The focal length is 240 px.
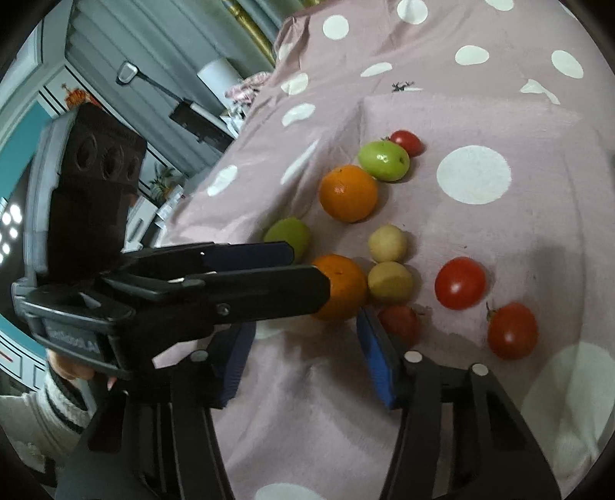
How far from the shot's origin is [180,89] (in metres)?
1.12

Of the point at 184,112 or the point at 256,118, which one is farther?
the point at 184,112

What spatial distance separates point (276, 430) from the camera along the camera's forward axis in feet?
0.35

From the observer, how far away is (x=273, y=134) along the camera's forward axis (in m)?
0.39

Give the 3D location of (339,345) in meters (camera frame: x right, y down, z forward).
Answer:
(0.020, 0.061, 0.143)

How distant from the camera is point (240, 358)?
9.1 centimetres

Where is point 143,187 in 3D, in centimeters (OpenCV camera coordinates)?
(-163.6, -63.8, 187.0)

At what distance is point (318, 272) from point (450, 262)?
0.275 ft

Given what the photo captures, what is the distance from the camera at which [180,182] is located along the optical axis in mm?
2079

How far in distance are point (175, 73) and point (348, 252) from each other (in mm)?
1662

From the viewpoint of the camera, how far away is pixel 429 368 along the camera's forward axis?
67mm

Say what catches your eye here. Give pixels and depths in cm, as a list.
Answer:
- red tomato (399, 323): 11.3 cm

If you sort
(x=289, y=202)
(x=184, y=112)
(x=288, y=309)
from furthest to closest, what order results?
(x=184, y=112) > (x=289, y=202) > (x=288, y=309)

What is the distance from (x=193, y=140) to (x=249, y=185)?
71.84 inches

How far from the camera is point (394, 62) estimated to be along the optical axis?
1.121 ft

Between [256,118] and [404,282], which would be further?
[256,118]

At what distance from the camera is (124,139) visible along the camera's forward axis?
0.09 metres

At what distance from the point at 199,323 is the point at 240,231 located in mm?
207
